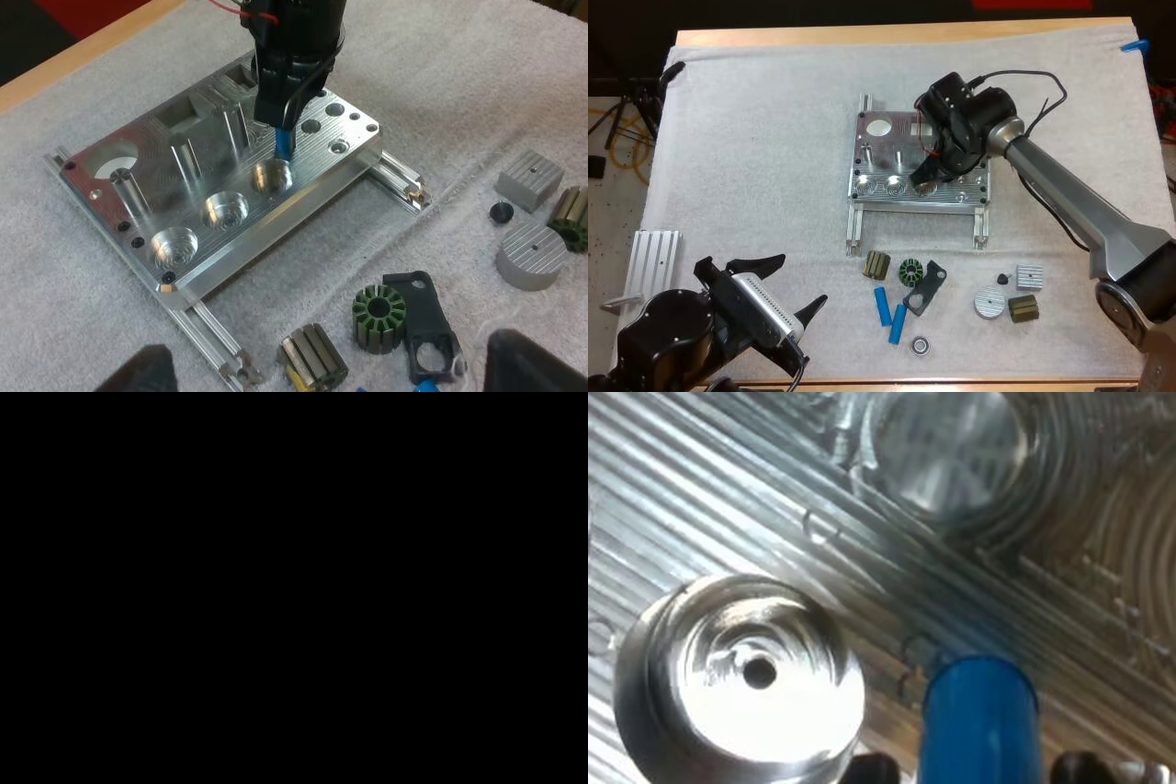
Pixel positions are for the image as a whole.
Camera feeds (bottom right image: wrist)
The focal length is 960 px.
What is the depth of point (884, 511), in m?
0.152
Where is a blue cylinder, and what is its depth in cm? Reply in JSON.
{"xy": [977, 764], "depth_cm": 11.5}
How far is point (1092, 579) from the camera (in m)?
0.153
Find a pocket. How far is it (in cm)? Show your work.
Pixel: (740, 693)
Edges: (636, 764), (837, 632)
Size in pixels = √((837 − 636)² + (764 − 632)²) = 240 px
Real size ≈ 4.1 cm
Distance = focal length × real size ÷ size in pixels = 960 × 4.1 ÷ 240 = 16.4 cm
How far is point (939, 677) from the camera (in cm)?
15.4
